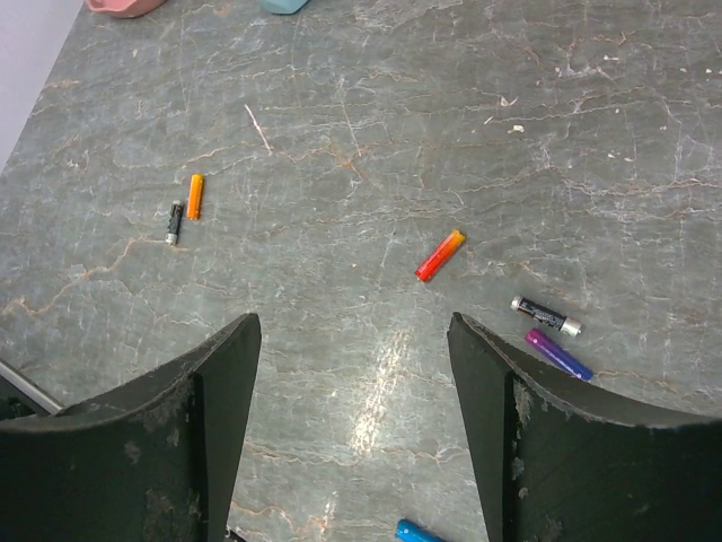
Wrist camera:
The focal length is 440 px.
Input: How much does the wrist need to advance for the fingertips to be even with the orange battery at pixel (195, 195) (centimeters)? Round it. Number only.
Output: 23
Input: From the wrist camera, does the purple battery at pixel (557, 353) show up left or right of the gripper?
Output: right
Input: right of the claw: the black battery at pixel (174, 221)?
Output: No.
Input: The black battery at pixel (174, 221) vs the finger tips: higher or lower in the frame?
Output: Higher.
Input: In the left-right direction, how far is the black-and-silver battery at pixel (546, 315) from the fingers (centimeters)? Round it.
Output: right by 12
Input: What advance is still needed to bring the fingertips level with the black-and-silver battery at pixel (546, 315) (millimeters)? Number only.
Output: 70
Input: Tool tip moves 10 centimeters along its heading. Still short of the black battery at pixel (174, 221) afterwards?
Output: Yes.
